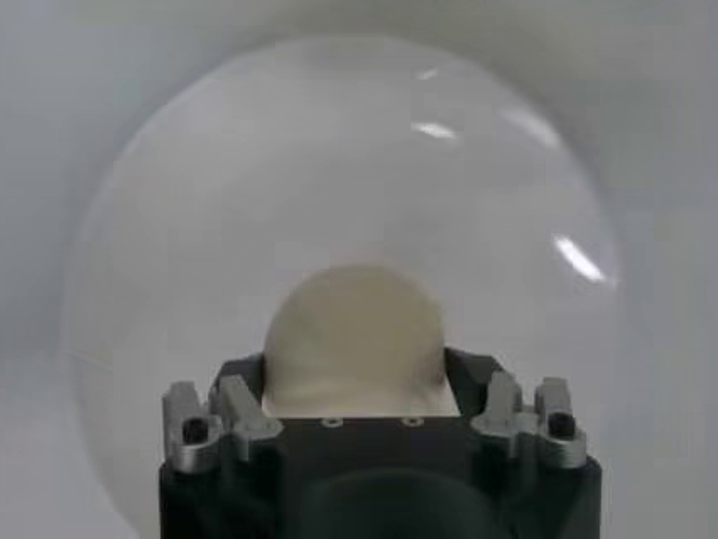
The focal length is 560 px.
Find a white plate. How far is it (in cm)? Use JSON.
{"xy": [347, 137], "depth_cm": 31.3}
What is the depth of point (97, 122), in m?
0.29
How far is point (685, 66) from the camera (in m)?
0.38
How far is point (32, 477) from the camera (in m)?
0.29
